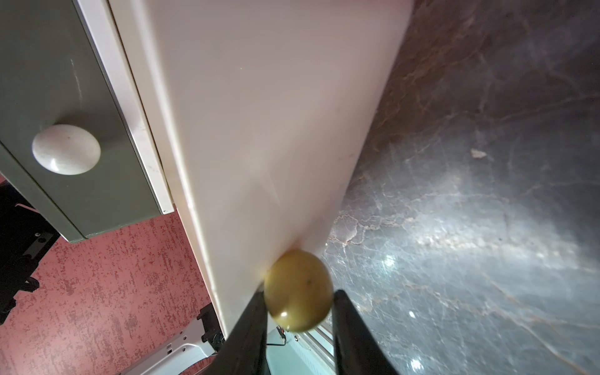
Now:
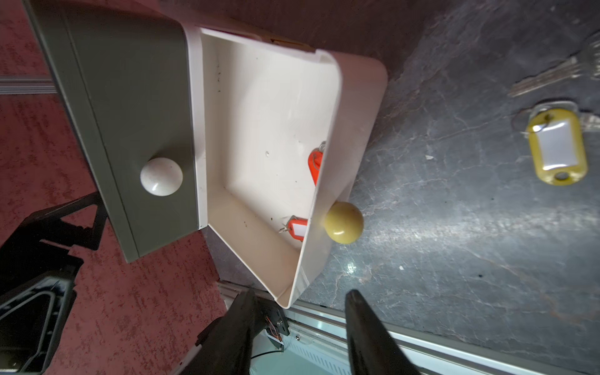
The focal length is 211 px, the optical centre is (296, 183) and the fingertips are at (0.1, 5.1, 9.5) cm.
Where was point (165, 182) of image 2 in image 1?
[64, 158]
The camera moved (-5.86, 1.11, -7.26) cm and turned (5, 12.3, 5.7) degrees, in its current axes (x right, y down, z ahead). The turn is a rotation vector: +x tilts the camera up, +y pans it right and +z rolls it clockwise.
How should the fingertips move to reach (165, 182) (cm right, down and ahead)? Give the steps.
Match in image 1: (64, 158)
Lens distortion: small
Corrected for the turn = (64, 158) rotated by (-5, -12.3, -5.7) degrees = (-70, 205)
Disparity in x = -70 - 165 = -235 px
Pixels from centre = -70 - 296 = -366 px
Depth = (focal length · move right - pixels from centre · move ahead) / disparity = (211 · (-5.86) - (-366) · (-7.26)) / (-235) = (-1236.46 - 2657.16) / (-235) = -3893.62 / (-235) = 16.6 cm
Right of the camera = (x - centre x) · depth / focal length = (165 - 296) · 16.6 / 211 = -10.3 cm
Down from the camera = (y - centre y) · depth / focal length = (182 - 183) · 16.6 / 211 = -0.1 cm
Offset = (right, down, depth) - fingertips = (-10.3, -0.1, 16.6) - (0.1, 5.1, 9.5) = (-10.4, -5.2, 7.1) cm
Between the fingers? no
